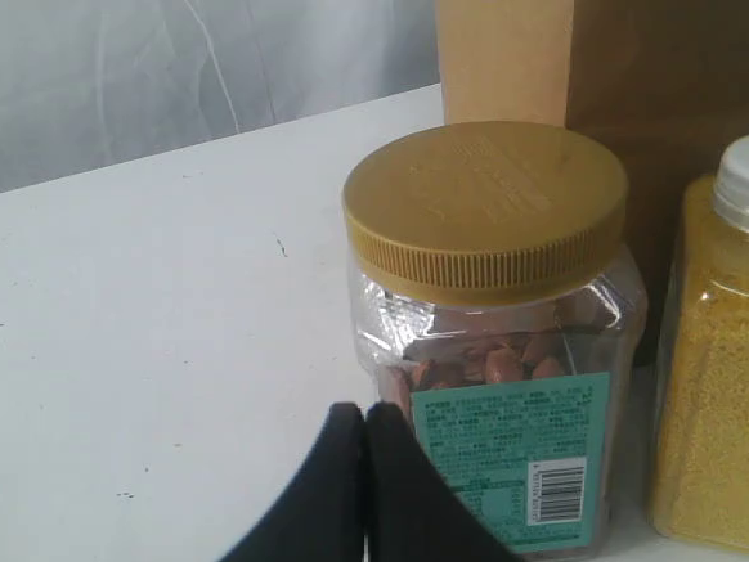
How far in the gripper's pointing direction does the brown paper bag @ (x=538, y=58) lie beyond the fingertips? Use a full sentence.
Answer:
The remaining forward travel before the fingers are even with the brown paper bag @ (x=538, y=58) is 17cm.
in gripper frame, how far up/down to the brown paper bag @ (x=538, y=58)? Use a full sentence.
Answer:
For the arm to point straight at the brown paper bag @ (x=538, y=58), its up/down shift in the gripper's own frame is 7cm up.
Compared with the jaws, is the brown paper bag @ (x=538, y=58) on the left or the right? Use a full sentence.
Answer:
The brown paper bag @ (x=538, y=58) is positioned to the gripper's right.
